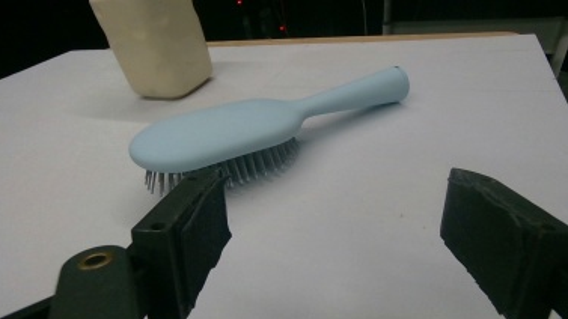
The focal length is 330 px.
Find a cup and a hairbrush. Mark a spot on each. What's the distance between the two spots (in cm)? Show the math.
Cup: pixel (155, 45), depth ≈ 32.7 cm
Hairbrush: pixel (238, 131), depth ≈ 21.0 cm
Offset across the image ≈ 15.1 cm
Depth offset = 32.7 - 21.0 = 11.7 cm
Total distance = √(offset across the image² + depth offset²) = √(15.1² + 11.7²) = 19.1 cm
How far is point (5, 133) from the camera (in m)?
0.361
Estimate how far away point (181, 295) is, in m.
0.071
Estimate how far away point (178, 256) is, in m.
0.070
